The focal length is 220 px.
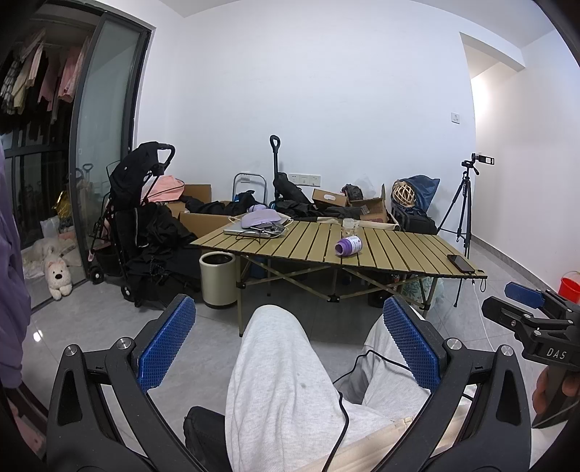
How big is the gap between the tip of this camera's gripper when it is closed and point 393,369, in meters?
0.34

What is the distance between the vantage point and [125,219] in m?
1.00

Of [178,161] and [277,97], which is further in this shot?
[178,161]

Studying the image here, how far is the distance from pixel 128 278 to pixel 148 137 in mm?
1384

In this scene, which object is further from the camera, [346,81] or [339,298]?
[346,81]

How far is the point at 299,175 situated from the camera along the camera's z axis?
68.53 inches

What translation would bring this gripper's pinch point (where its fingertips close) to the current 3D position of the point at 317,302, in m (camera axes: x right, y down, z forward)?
(0.181, 0.401, 1.188)

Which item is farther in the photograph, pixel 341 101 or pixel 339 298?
pixel 341 101

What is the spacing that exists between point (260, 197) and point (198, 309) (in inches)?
40.51

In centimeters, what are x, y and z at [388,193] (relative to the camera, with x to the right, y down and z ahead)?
(78.8, -29.9, 160.8)

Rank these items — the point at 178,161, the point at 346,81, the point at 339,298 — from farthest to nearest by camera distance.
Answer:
the point at 178,161
the point at 346,81
the point at 339,298

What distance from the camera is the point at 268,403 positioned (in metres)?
0.22

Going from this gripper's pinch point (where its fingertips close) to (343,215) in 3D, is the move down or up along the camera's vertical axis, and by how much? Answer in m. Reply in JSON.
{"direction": "up", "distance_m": 0.125}

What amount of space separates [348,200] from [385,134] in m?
0.69

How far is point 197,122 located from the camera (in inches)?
69.79

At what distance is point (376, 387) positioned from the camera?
1.008 ft

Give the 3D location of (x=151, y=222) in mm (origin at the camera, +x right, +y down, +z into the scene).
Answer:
(-786, -53, 1122)

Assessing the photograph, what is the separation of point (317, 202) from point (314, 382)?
123.5cm

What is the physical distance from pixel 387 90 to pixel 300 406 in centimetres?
199.3

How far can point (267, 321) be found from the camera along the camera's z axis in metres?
0.41

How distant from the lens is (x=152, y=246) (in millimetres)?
1095

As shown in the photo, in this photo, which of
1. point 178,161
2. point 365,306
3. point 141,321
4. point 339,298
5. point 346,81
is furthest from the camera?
point 178,161

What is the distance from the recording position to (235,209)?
4.691 ft

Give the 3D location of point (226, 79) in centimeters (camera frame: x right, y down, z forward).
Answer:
(-54.8, -136.9, 162.1)

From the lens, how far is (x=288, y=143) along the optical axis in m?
1.70

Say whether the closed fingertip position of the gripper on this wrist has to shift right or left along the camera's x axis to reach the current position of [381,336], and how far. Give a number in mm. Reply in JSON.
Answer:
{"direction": "right", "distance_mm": 203}

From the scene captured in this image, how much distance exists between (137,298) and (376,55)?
251.3cm
